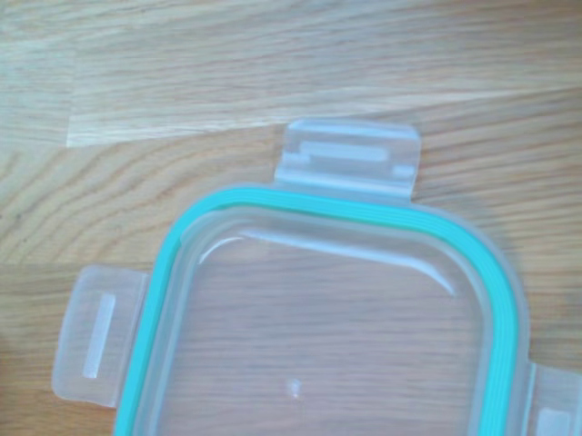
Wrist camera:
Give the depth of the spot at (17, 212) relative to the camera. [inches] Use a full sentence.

Relative to the camera, the spot at (17, 212) sits at a depth of 9.6in.

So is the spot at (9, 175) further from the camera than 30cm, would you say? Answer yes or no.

no

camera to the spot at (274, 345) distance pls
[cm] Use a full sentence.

Seen from the camera, the spot at (274, 345) lies at a depth of 18.9cm.

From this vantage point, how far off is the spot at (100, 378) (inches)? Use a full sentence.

The spot at (100, 378) has a depth from the camera of 8.2in.

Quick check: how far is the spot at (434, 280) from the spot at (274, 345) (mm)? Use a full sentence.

The Euclidean distance from the spot at (434, 280) to the spot at (274, 345) measures 59mm.

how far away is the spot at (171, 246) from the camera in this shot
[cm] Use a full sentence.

The camera sees the spot at (171, 246) at a depth of 20.4cm.

